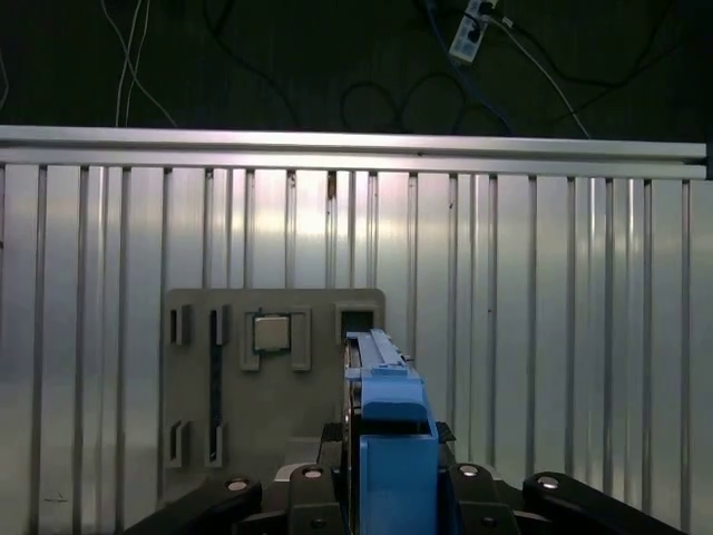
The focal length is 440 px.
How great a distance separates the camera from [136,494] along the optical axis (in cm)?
42.2

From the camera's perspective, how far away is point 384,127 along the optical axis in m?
1.28

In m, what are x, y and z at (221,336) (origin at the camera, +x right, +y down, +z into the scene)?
(-0.119, 0.057, 0.397)

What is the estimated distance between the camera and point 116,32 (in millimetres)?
1260

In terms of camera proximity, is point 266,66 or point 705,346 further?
point 266,66

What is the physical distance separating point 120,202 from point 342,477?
0.40 m

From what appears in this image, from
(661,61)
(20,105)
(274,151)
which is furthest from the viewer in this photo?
(661,61)

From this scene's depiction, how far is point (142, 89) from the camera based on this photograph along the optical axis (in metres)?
1.25

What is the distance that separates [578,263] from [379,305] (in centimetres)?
20.6

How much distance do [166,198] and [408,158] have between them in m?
0.24

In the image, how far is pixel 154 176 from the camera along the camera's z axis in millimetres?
428

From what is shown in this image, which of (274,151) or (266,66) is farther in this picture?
(266,66)

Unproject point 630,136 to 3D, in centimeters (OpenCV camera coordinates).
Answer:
(83.3, -41.1, 132.0)

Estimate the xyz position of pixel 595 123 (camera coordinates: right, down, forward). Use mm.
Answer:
(726, -449, 1316)

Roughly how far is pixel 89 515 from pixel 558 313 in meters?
0.50

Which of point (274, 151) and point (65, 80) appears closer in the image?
point (274, 151)

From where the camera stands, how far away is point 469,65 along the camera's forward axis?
1.29m

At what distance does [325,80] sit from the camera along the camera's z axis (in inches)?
49.99

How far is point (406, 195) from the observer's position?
0.44 meters

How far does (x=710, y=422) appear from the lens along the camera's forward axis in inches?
17.45

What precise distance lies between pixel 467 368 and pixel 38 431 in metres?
0.42

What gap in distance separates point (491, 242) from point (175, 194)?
12.42 inches

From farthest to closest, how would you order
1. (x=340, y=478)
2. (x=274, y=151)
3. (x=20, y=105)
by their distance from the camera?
(x=20, y=105) → (x=274, y=151) → (x=340, y=478)
